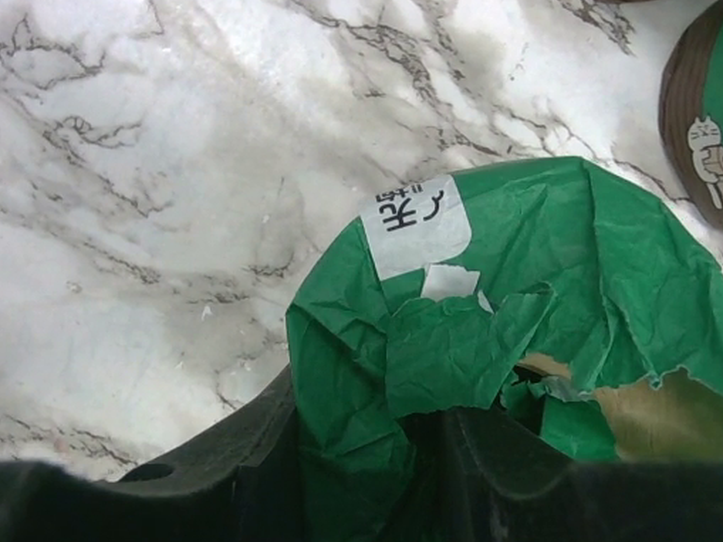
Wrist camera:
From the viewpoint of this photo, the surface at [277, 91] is 22.6 cm away.
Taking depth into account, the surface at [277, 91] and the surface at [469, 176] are 13.9 cm apart.
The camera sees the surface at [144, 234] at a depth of 23.0 cm.
